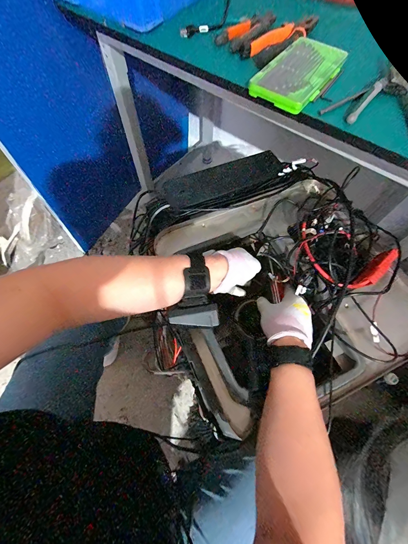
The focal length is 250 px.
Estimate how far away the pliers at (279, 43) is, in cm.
47.8
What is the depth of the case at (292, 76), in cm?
43.2
